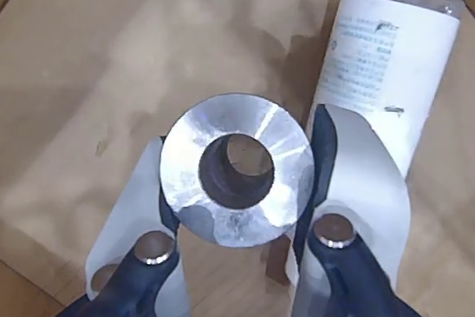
The width of the metal cylinder at x=236, y=199 is 3.6 cm.
The metal cylinder at x=236, y=199 sits 10.2 cm from the camera.
